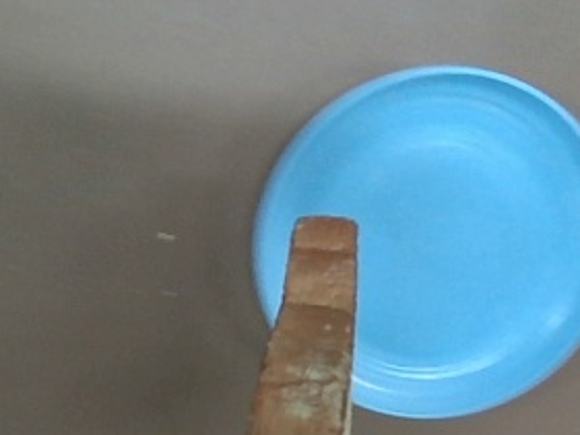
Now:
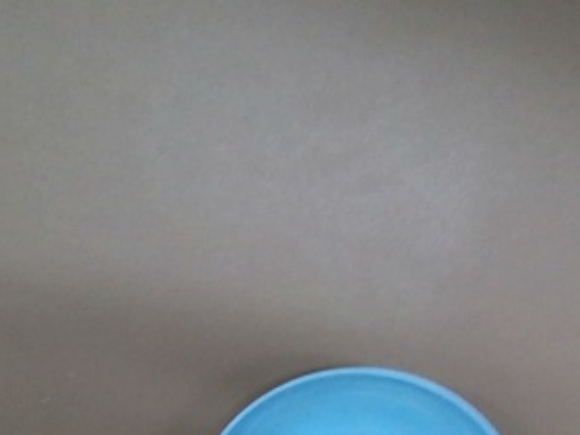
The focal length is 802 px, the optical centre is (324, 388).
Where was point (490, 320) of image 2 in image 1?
out of view
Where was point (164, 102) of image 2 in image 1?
out of view
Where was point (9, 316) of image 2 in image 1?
[21, 54]
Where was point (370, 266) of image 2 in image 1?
out of view
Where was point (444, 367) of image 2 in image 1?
[517, 60]
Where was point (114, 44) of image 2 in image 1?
out of view
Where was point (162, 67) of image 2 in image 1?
out of view
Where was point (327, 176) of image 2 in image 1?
out of view
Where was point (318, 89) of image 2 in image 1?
out of view
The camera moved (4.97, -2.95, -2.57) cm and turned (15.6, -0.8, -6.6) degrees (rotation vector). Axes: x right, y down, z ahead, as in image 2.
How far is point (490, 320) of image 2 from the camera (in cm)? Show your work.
In image 1: out of view, so can't triangulate
Depth by eye ≈ 47.1 cm
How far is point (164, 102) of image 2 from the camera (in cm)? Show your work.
In image 1: out of view, so can't triangulate
Depth by eye ≈ 44.6 cm
